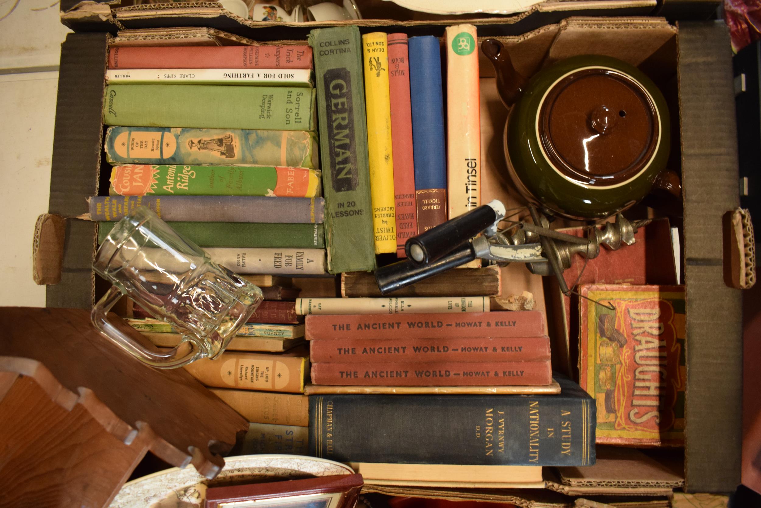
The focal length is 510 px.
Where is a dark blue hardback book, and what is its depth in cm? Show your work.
Pixel: (455, 428)
Edge pixels: (309, 428), (594, 428)
Size in the image = 594 - 309 = 285 px
Physical size: about 21.9 cm
Distance from the camera = focal length * physical size / size in the image = 510 * 21.9 / 285 = 39.2 cm
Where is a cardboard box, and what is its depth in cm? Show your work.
Pixel: (692, 151)
Edge pixels: (58, 103), (718, 236)
Size in the image = sqrt((718 - 58)^2 + (236 - 103)^2) = 673 px
Physical size: about 52.4 cm
Distance from the camera = focal length * physical size / size in the image = 510 * 52.4 / 673 = 39.7 cm
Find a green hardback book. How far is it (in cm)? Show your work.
Pixel: (343, 149)
Edge pixels: (336, 28), (352, 270)
Size in the image = sqrt((352 - 336)^2 + (270 - 28)^2) = 243 px
Physical size: about 19.1 cm
Distance from the camera = focal length * physical size / size in the image = 510 * 19.1 / 243 = 40.1 cm
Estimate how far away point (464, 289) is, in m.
0.416
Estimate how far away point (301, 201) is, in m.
0.409
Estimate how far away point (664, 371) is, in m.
0.428
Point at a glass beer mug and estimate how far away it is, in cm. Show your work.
Pixel: (170, 290)
Edge pixels: (104, 241), (233, 336)
Size in the image = sqrt((233 - 104)^2 + (336 - 241)^2) = 160 px
Physical size: about 11.9 cm
Distance from the camera = focal length * physical size / size in the image = 510 * 11.9 / 160 = 37.9 cm
